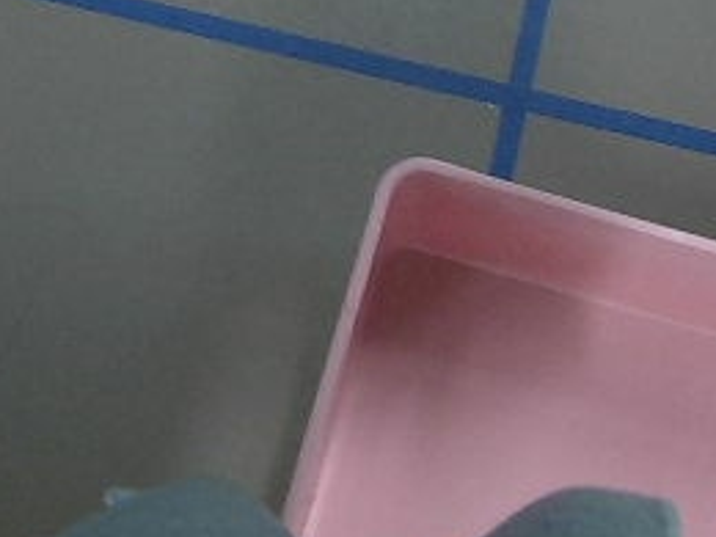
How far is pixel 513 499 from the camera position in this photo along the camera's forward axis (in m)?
0.500

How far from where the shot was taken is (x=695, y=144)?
52.7 centimetres

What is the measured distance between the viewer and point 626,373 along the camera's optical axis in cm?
50.9

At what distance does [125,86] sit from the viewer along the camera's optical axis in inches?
20.29

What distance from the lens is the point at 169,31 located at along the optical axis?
52.0 cm

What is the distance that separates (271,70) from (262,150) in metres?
0.034

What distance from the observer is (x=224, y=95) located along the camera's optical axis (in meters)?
0.517

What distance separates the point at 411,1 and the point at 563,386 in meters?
0.170

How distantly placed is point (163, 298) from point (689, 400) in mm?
210

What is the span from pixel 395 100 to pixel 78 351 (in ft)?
0.527

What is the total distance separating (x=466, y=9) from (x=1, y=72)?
0.194m

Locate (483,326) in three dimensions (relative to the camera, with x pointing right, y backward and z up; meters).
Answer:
(0.049, -0.508, -0.022)

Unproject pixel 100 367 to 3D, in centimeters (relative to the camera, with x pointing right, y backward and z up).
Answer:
(-9.9, -49.9, -3.8)

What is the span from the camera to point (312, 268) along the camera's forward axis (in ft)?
1.671

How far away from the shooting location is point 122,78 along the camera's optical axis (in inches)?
20.30

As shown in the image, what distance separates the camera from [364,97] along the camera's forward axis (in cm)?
52.1

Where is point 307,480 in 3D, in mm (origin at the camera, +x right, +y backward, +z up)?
(-16, -400, -64)

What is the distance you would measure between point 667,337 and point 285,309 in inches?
6.00
